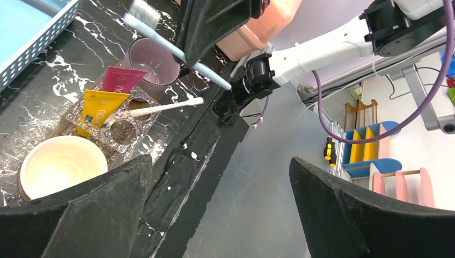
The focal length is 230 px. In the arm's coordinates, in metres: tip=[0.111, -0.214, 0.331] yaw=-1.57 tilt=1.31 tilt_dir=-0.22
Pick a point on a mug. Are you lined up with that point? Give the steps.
Mug: pixel (149, 57)
Spot straight below the gripper: (101, 194)
Offset right in the picture ≈ 0.024 m
Offset up in the picture ≈ 0.237 m
Picture right, in the arm's axes = (cos(yaw), sin(yaw)) = (cos(-1.57), sin(-1.57)) = (0.001, -1.000)
Picture up, in the arm's axes = (-sin(yaw), cos(yaw)) = (1.000, 0.001)
Move = offset right × picture right + offset up × picture up = 0.024 × (0.001, -1.000) + 0.237 × (1.000, 0.001) = (0.237, -0.024) m
Target = tip + move = (0.111, -0.214) + (0.237, -0.024) = (0.348, -0.238) m
Distance to move = √(0.237² + (-0.024)²) = 0.238 m
Lined up (within 0.02 m)? 0.238 ≥ 0.02, so no
